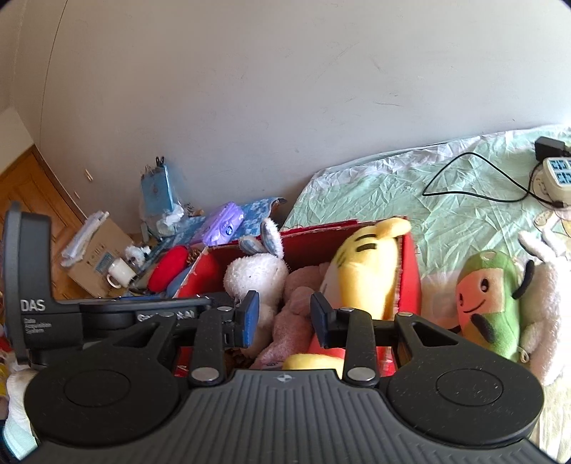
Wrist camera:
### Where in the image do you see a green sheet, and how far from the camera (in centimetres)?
<375, 193>, 52.8 centimeters

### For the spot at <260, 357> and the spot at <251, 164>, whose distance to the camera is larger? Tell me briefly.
The spot at <251, 164> is deeper.

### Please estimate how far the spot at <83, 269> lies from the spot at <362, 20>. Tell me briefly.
Close to 138.4 centimeters.

